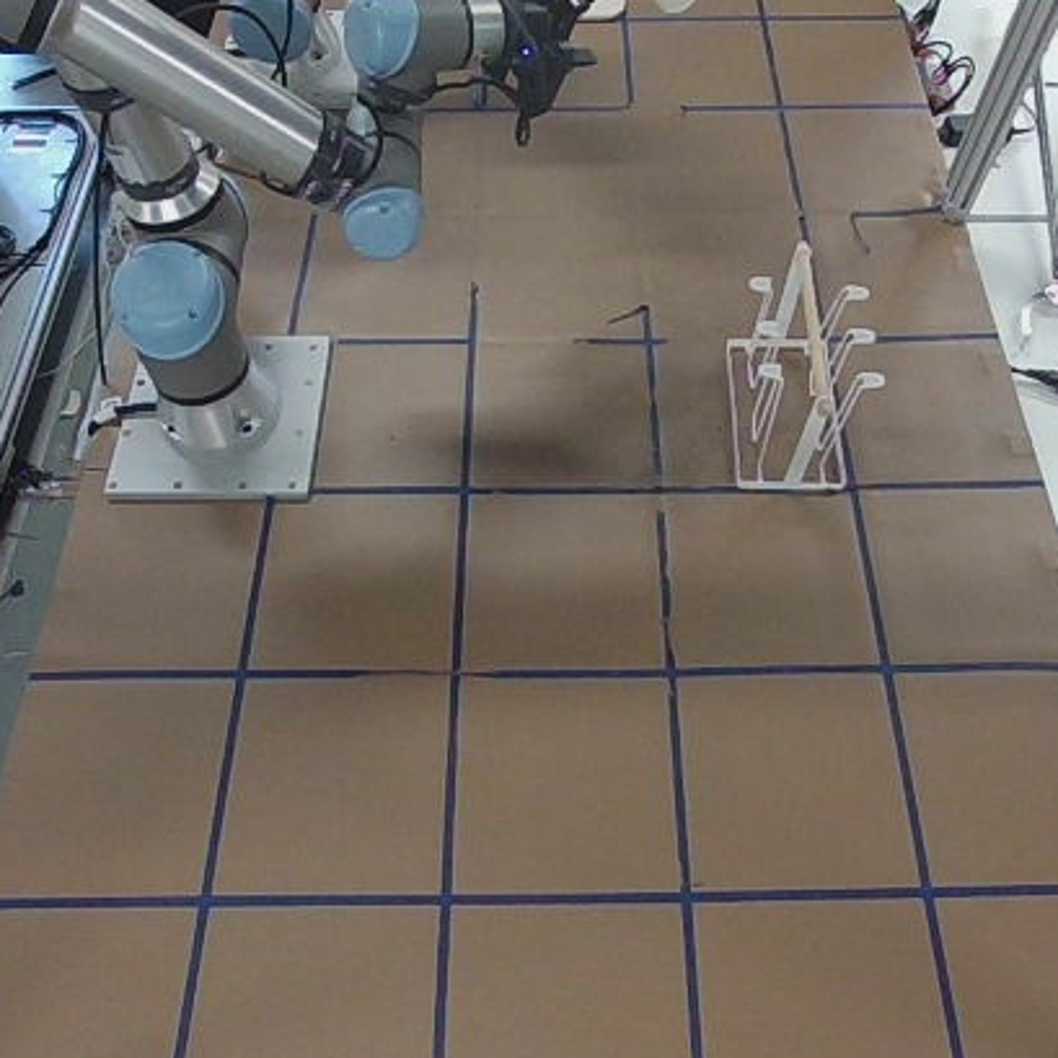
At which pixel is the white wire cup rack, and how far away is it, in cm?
(803, 428), 107.3 cm
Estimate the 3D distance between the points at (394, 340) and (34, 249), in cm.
149.1
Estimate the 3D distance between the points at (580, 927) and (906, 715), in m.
0.41
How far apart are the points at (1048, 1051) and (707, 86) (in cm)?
140.2
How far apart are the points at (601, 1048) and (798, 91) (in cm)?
141.7
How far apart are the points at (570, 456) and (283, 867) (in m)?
0.58
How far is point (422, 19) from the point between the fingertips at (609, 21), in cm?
27.5
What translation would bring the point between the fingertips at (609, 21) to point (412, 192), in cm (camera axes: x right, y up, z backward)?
-20.1, -25.2, 15.9
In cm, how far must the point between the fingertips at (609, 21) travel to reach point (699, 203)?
37.5
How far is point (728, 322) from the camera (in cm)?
130.6
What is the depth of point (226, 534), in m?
1.15
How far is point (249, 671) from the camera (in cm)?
106.1
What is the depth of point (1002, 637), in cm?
106.8
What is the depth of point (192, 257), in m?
1.04
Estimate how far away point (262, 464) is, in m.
1.18
